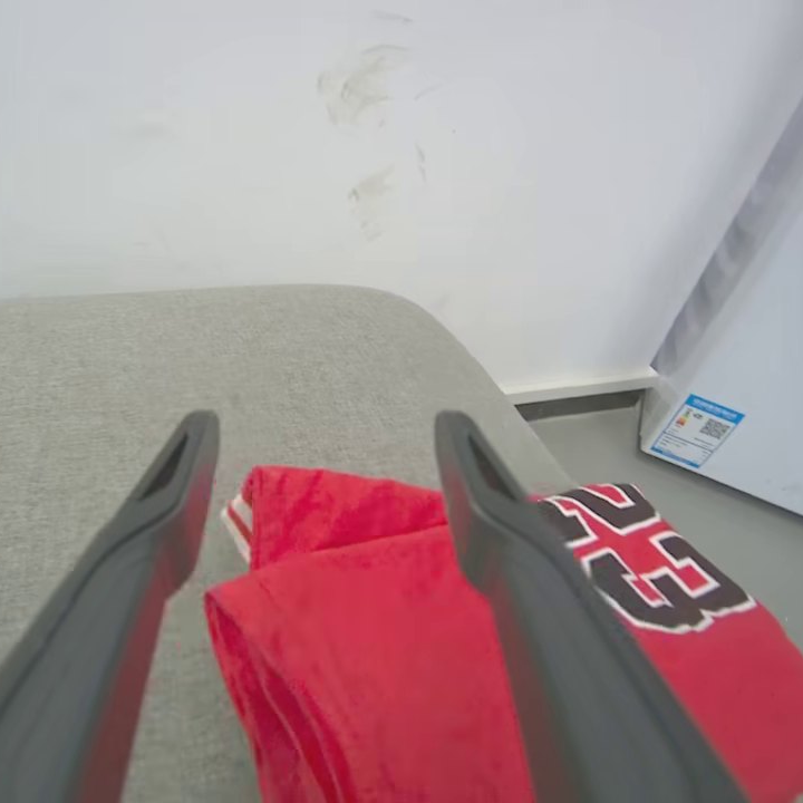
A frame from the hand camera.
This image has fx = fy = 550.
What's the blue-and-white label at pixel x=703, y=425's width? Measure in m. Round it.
0.08 m
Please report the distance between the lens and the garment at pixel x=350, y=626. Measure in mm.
161 mm
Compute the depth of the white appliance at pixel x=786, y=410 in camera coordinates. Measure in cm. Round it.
69 cm
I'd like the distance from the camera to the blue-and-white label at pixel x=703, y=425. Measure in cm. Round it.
75 cm
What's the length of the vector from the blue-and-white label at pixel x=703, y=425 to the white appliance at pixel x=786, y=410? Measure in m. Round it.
0.10 m
